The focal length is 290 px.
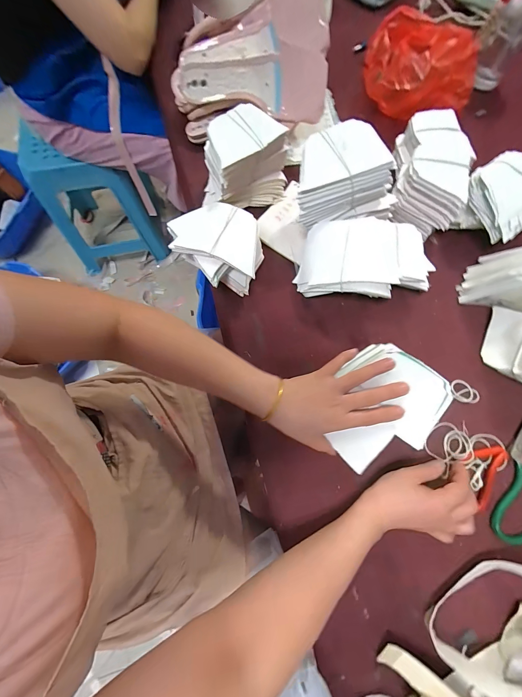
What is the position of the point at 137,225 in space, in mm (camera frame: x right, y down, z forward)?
(-474, -469, 1091)

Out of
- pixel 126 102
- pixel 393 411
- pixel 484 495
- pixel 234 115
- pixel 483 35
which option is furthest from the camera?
pixel 126 102

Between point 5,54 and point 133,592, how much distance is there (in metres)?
1.029

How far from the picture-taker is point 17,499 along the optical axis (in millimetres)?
187

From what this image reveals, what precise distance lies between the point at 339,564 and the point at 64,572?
0.812 ft

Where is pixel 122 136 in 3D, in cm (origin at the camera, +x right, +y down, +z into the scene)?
(-35.3, -54.1, 72.8)

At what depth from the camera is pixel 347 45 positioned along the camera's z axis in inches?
25.52

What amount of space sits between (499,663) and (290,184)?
71.9cm

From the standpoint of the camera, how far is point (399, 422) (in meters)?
0.344

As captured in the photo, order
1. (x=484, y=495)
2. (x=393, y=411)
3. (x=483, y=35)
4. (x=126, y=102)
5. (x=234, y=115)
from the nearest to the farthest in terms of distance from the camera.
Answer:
(x=393, y=411)
(x=484, y=495)
(x=234, y=115)
(x=483, y=35)
(x=126, y=102)

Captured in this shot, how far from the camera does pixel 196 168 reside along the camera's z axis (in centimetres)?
52.8

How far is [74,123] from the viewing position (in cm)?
71.3

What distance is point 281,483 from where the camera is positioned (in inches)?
15.72

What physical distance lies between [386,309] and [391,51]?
23.23 inches

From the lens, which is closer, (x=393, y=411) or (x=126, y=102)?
(x=393, y=411)

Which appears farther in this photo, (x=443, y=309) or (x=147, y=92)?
(x=147, y=92)

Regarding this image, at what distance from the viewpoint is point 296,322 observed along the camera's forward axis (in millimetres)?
454

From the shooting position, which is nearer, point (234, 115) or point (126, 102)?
point (234, 115)

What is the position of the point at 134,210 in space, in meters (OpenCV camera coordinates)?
(-0.446, -0.488, 1.009)

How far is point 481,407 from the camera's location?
1.381ft

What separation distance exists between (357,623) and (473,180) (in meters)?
0.661

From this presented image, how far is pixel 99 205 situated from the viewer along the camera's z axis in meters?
1.329

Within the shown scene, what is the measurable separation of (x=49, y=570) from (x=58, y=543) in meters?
0.014
